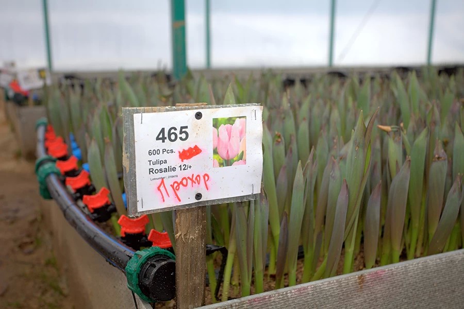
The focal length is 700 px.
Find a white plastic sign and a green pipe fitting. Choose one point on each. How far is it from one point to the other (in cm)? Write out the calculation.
White plastic sign: pixel (197, 155), depth ≈ 107.8 cm
Green pipe fitting: pixel (152, 274), depth ≈ 110.3 cm
Difference in the image plane ≈ 20.0 cm
Depth difference = 110.3 - 107.8 = 2.5 cm
Total distance = √(difference in the image plane² + depth difference²) = √(20.0² + 2.5²) = 20.2 cm
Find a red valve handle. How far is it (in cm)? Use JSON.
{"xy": [132, 224], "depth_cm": 134.6}
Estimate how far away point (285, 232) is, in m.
1.239
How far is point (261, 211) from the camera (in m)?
1.185
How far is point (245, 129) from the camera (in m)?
1.119
